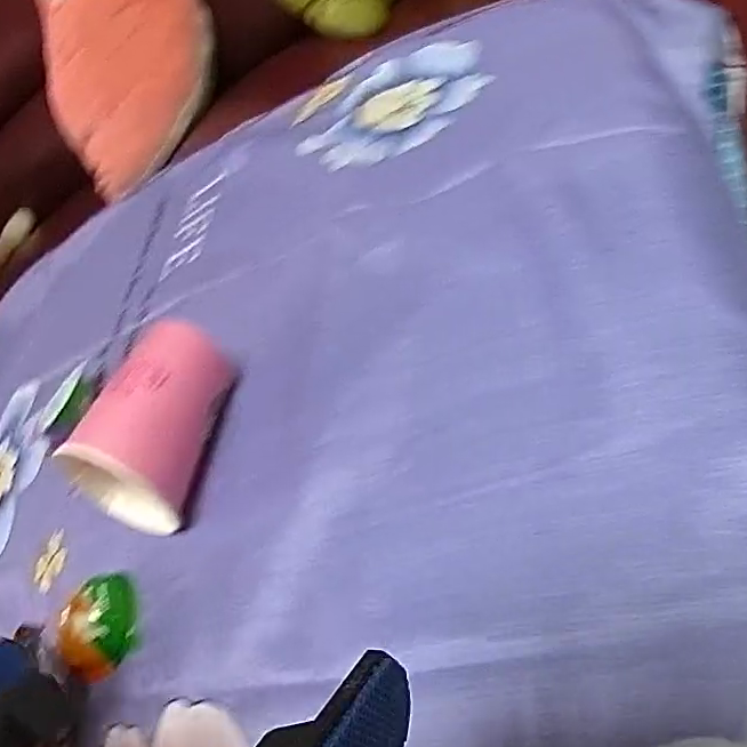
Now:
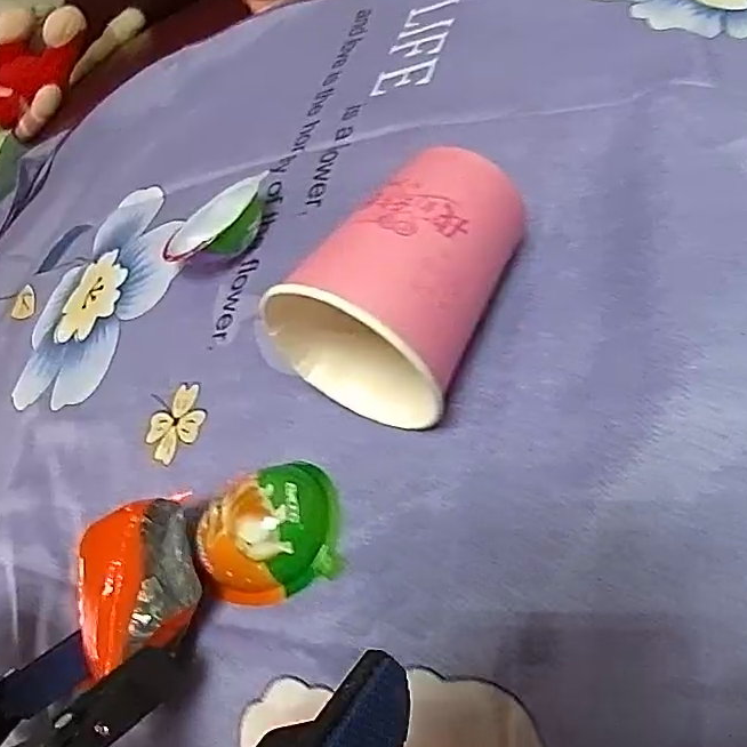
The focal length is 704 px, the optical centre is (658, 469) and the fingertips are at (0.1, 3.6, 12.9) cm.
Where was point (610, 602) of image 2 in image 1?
[272, 632]
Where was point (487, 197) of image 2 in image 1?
[186, 352]
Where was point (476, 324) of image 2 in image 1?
[204, 446]
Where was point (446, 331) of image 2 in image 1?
[167, 458]
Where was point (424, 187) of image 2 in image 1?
[144, 356]
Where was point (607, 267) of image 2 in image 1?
[286, 379]
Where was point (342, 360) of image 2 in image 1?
[125, 492]
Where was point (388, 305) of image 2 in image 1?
[123, 448]
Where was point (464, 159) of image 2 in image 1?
[169, 327]
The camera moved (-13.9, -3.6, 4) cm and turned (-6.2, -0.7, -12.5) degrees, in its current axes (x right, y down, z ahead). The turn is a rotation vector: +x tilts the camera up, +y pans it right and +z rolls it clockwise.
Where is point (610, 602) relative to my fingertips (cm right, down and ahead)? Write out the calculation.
Same point in image 1: (272, 632)
Lens distortion: too large to triangulate
Depth ≈ 20.5 cm
Right of the camera = (x - centre x) * depth / focal length = (610 - 658) * 20.5 / 704 = -1.4 cm
Down from the camera = (y - centre y) * depth / focal length = (602 - 469) * 20.5 / 704 = 3.9 cm
Offset = (right, down, depth) - fingertips = (-1.4, 3.9, 20.5) - (0.1, 3.6, 12.9) = (-1.5, 0.3, 7.6) cm
Between the fingers? no
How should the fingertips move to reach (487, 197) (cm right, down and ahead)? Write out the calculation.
Same point in image 1: (186, 352)
Lens distortion: too large to triangulate
Depth ≈ 22.8 cm
Right of the camera ≈ -6.0 cm
Down from the camera ≈ -9.5 cm
Offset = (right, down, depth) - fingertips = (-6.0, -9.5, 22.8) - (0.1, 3.6, 12.9) = (-6.1, -13.1, 9.9) cm
Between the fingers? no
